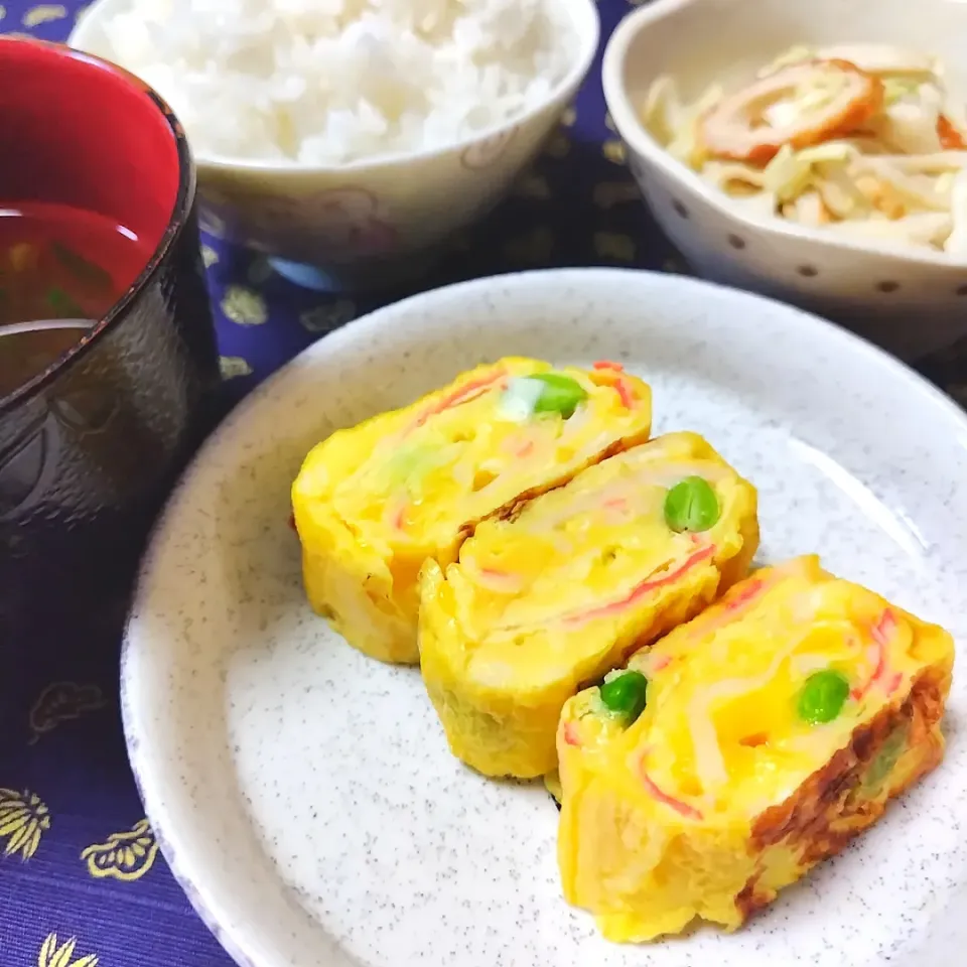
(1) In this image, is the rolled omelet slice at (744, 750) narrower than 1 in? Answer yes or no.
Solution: No
